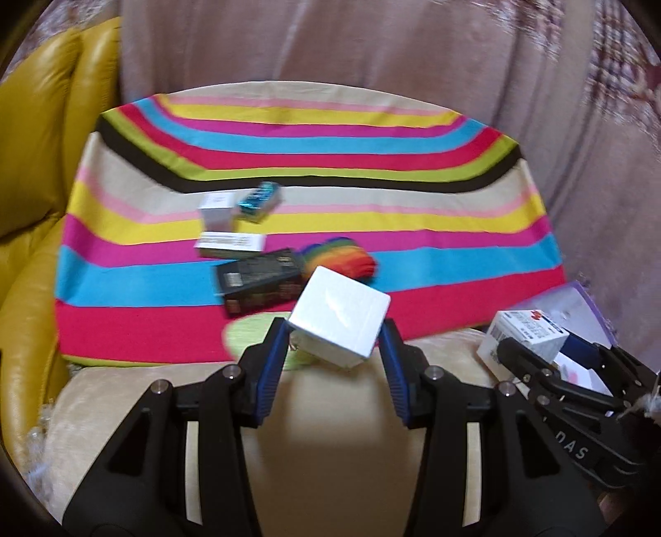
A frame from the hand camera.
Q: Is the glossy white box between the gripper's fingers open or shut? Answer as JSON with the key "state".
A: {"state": "shut"}
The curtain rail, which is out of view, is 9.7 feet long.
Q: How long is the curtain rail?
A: The curtain rail is 9.7 feet long.
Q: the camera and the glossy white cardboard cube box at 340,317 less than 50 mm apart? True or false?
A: False.
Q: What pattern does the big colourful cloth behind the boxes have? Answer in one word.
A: Striped
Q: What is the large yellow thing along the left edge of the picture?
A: It is a yellow leather sofa.
